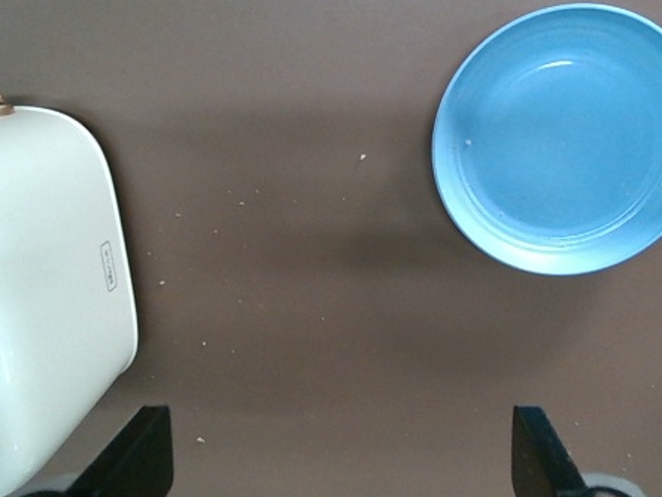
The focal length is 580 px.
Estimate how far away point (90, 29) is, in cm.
42.1
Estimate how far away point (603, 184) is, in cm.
43.9
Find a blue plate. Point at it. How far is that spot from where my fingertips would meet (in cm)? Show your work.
Where the fingertips would meet: pixel (344, 417), depth ~ 16.4 cm
Blue plate: pixel (573, 133), depth ~ 43.0 cm
Forward = object depth - fingertip depth = 43.0 - 16.4 = 26.6 cm
Right of the fingertips ~ 15.4 cm
Down from the fingertips ~ -11.1 cm
Straight-line distance = sqrt(forward**2 + right**2 + down**2) = sqrt(26.6**2 + 15.4**2 + (-11.1)**2) = 32.7 cm
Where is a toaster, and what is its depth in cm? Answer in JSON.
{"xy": [20, 315], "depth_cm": 33.0}
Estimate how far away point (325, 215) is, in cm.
46.0
